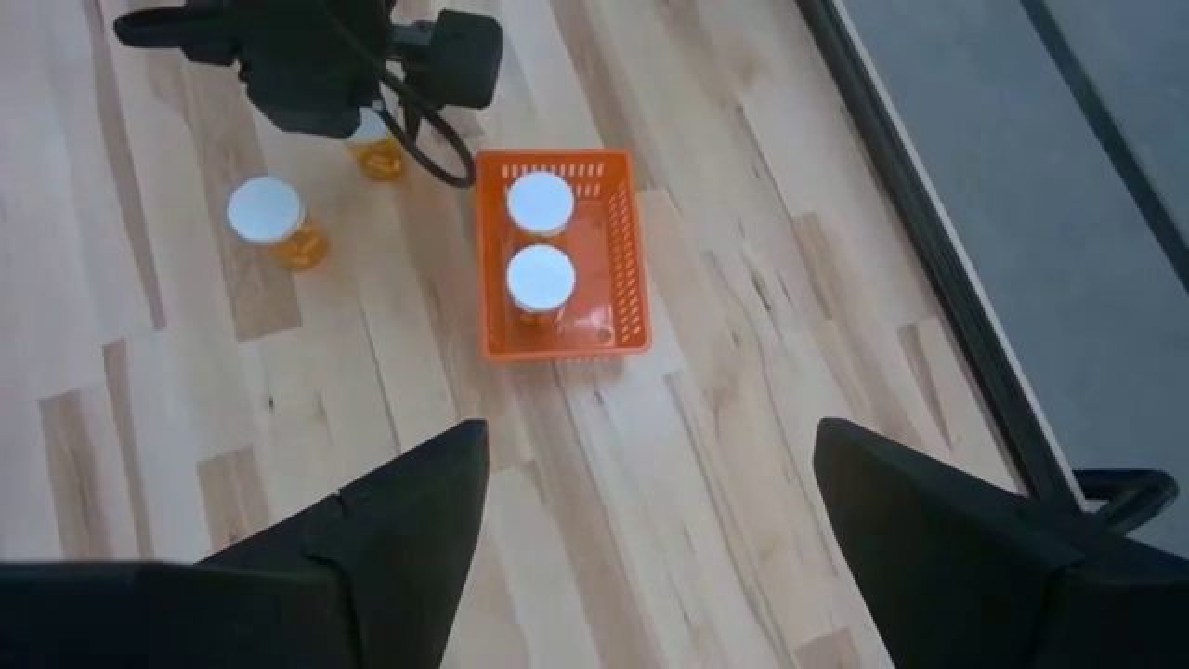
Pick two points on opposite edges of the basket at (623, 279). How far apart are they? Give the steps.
Actual size: about 15.2 cm
Edges: (557, 149), (566, 357)
Size in the image = sqrt((566 - 557)^2 + (357 - 149)^2) = 208 px
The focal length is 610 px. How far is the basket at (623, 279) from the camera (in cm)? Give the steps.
Distance from the camera = focal length * actual size / size in the image = 610 * 15.2 / 208 = 44.6 cm
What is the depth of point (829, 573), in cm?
43.8
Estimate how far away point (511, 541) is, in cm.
41.9
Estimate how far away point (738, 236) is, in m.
0.496
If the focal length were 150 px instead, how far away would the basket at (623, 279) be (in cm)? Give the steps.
Distance from the camera = focal length * actual size / size in the image = 150 * 15.2 / 208 = 11.0 cm
